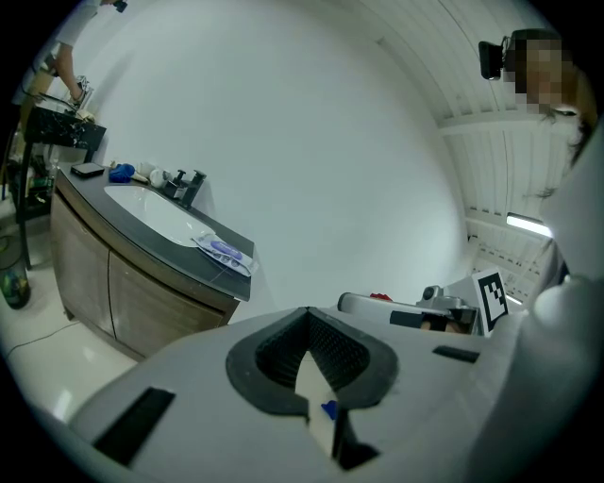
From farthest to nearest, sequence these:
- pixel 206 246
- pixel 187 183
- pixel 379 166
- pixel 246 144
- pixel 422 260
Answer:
pixel 422 260, pixel 379 166, pixel 246 144, pixel 187 183, pixel 206 246

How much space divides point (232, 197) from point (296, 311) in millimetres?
707

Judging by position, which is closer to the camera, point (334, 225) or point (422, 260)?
point (334, 225)

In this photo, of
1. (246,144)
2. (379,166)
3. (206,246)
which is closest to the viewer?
(206,246)

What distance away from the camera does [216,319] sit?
1.045 feet

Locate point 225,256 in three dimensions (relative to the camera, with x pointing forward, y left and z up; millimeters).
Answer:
(386, 230, -45)

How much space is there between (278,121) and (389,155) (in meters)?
0.744

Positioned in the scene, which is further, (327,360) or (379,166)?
(379,166)

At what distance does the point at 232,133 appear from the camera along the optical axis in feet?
1.838

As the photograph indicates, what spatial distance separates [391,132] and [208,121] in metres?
1.125

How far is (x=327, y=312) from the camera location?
0.097m

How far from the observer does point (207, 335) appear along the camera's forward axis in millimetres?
62

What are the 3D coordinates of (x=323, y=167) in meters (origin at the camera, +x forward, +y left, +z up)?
(0.729, -0.109, 0.405)

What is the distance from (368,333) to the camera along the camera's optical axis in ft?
0.217

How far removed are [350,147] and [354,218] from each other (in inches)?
17.06

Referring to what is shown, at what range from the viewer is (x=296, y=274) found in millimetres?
869

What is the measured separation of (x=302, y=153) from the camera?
2.235ft

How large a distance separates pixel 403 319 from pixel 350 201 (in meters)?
0.820

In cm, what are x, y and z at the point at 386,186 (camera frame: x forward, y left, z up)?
(86.6, -57.2, 37.7)

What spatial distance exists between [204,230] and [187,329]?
0.400 metres

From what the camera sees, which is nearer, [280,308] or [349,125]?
[349,125]

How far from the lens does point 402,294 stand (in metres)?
1.300

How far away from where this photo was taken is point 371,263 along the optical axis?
102.1cm
